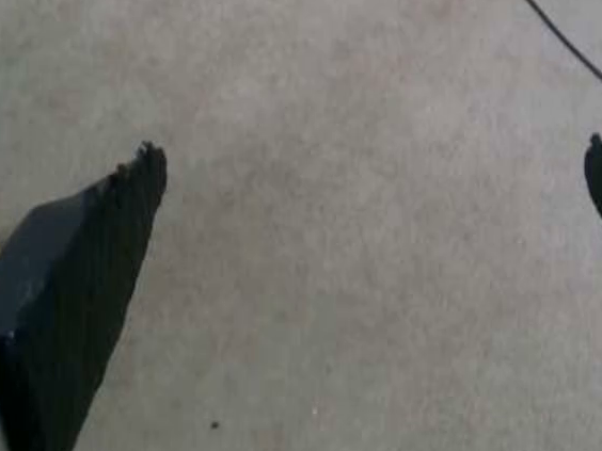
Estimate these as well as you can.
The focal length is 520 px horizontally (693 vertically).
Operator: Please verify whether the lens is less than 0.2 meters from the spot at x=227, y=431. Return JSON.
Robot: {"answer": false}
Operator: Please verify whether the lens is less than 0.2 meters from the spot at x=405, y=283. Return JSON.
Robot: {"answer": false}
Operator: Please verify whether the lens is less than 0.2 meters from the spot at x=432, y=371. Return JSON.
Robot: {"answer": false}
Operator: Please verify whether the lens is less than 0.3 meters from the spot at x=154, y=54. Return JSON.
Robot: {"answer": false}
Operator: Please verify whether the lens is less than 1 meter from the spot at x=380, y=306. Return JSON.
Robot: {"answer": true}
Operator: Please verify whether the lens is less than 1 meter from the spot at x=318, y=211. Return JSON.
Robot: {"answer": true}
